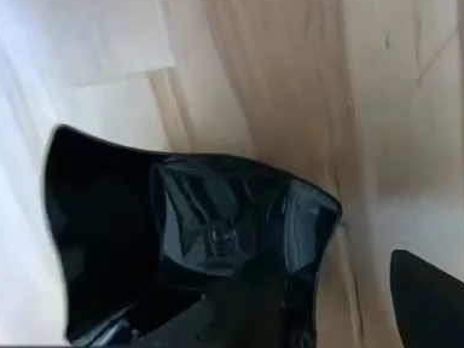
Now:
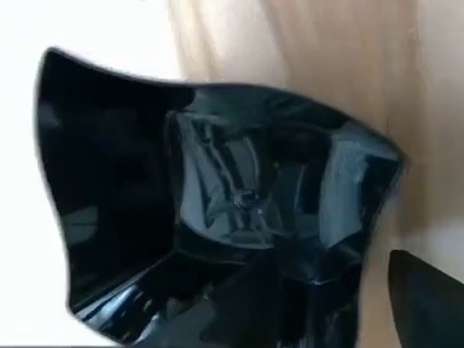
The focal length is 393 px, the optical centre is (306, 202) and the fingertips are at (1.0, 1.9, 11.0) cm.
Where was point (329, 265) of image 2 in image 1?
[293, 288]
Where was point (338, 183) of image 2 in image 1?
[297, 221]
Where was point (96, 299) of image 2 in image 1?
[90, 328]
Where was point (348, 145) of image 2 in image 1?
[303, 194]
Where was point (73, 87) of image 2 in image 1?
[73, 157]
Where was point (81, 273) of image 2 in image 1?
[77, 307]
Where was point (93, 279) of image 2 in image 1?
[87, 312]
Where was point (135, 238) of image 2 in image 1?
[125, 277]
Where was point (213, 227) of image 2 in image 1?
[189, 255]
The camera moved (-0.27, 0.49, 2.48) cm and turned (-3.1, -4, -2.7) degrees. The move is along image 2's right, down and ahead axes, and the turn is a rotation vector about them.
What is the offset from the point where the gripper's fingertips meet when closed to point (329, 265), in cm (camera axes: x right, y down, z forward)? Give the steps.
In image 1: (293, 288)
Lens distortion: small, but there's too little parallax to triangulate reliably
Estimated depth ~ 11.2 cm
Right of the camera = (x - centre x) * depth / focal length = (329 - 306) * 11.2 / 393 = 0.7 cm
Down from the camera = (y - centre y) * depth / focal length = (265 - 202) * 11.2 / 393 = 1.8 cm
Offset = (right, down, depth) - fingertips = (0.7, 1.8, 11.2) - (1.0, 1.9, 11.0) = (-0.3, -0.1, 0.2) cm
If I closed now, would that point be between the fingertips? yes
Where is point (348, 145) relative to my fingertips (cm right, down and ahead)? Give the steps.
In image 1: (303, 194)
Lens distortion: small
With the camera's turn undone = (303, 194) rotated by (3.1, 4, 2.7) degrees = (331, 173)
Disparity in y = 173 - 145 = 28 px
Pixels from centre = 173 - 202 = -29 px
Depth = (focal length * move down - pixels from centre * move ahead) / disparity = (393 * 0.49 - (-29) * 2.48) / 28 = (192.57 - (-71.92)) / 28 = 264.49 / 28 = 9.4 cm
Right of the camera = (x - centre x) * depth / focal length = (348 - 306) * 9.4 / 393 = 1.0 cm
Down from the camera = (y - centre y) * depth / focal length = (145 - 202) * 9.4 / 393 = -1.4 cm
Offset = (right, down, depth) - fingertips = (1.0, -1.4, 9.4) - (1.0, 1.9, 11.0) = (0.0, -3.3, -1.6) cm
If I closed now, would that point be between the fingertips? no
